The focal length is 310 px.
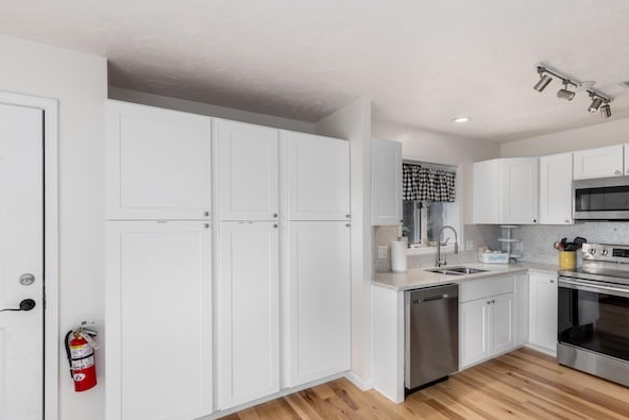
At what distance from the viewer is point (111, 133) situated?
1845 millimetres

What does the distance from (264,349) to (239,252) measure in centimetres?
75

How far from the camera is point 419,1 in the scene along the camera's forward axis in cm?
144

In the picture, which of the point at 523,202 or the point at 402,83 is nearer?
the point at 402,83

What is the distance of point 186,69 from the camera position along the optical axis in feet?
6.82

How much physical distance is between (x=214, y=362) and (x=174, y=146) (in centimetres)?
148

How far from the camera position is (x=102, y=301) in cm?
188

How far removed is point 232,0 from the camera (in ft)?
4.69

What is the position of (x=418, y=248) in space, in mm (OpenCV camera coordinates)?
(1154, 428, 3515)

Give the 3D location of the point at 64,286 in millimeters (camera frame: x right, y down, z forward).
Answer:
(-1452, 444, 1793)

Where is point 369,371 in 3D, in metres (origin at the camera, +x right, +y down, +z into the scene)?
(0.46, 1.36, 2.63)

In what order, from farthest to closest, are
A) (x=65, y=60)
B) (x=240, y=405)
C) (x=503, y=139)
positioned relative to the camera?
(x=503, y=139) → (x=240, y=405) → (x=65, y=60)

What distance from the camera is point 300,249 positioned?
2492 mm

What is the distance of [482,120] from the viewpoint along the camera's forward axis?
325cm

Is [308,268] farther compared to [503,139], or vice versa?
[503,139]

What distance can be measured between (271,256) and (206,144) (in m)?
0.93

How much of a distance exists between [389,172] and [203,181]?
1.59 meters

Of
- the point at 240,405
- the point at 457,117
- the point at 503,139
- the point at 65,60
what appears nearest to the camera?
the point at 65,60

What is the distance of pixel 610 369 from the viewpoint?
2.70 meters

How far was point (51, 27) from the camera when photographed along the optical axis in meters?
1.61

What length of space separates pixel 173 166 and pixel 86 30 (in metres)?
0.81

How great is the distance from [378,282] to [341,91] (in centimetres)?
157

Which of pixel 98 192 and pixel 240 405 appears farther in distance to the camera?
pixel 240 405
